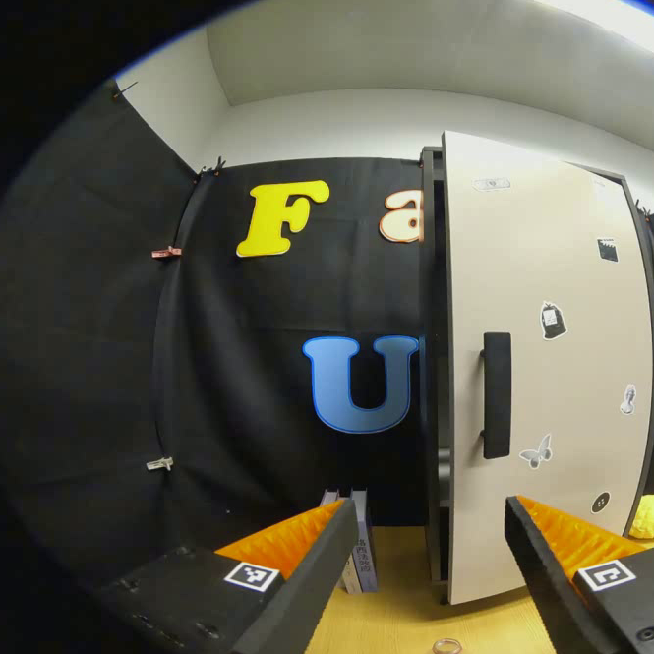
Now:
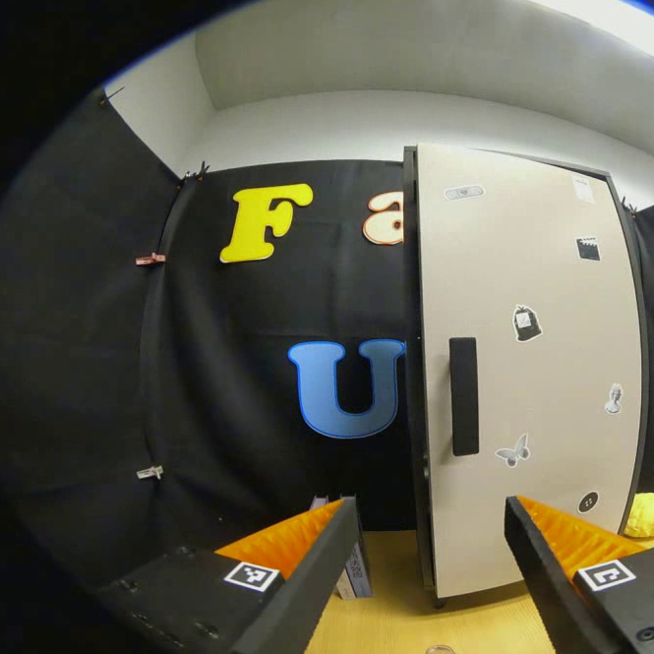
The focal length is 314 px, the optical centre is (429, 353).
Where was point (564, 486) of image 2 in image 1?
[578, 486]
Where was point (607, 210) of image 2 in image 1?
[622, 212]
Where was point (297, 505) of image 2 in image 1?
[305, 500]
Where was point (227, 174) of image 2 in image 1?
[244, 170]
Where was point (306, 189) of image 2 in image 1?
[322, 185]
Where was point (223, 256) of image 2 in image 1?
[240, 250]
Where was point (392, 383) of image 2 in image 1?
[406, 379]
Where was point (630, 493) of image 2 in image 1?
[637, 494]
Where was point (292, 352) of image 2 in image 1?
[307, 347]
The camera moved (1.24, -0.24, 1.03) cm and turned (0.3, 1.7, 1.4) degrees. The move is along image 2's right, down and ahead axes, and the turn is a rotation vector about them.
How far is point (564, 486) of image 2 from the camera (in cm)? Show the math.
Match in image 1: (578, 486)
Lens distortion: too large to triangulate
Estimated depth ≈ 41.3 cm
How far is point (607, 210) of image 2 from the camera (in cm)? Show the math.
Match in image 1: (622, 212)
Lens distortion: too large to triangulate
Estimated depth ≈ 43.4 cm
